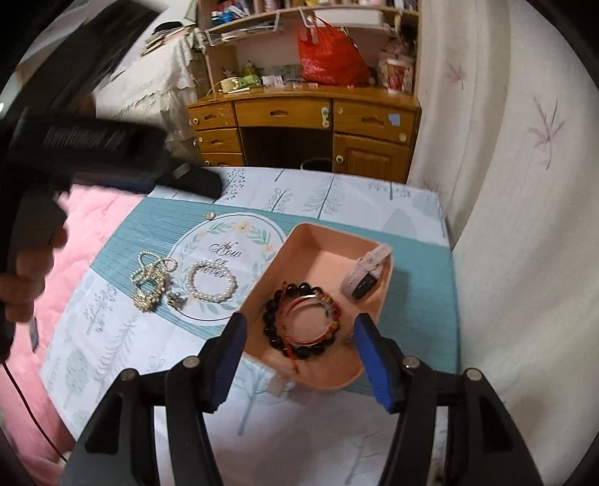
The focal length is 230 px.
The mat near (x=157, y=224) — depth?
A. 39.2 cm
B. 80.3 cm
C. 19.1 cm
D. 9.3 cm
A.
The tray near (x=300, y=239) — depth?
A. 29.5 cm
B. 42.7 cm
A.
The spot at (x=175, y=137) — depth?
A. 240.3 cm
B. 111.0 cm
B.
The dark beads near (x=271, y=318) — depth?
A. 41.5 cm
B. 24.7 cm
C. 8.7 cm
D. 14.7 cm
B.
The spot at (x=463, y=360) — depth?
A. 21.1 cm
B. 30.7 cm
A.
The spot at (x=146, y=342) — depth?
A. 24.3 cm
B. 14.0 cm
A.
